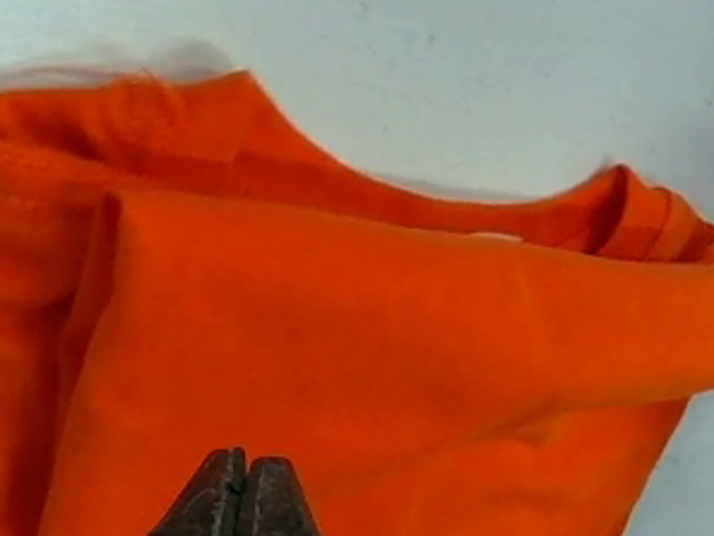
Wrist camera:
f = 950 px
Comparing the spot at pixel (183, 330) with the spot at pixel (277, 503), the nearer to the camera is the spot at pixel (277, 503).
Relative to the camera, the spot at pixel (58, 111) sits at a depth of 18.0 cm.
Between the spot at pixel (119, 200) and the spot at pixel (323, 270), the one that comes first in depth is the spot at pixel (119, 200).
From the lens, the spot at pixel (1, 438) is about 18.8 cm away.
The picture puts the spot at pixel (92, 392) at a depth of 17.9 cm.
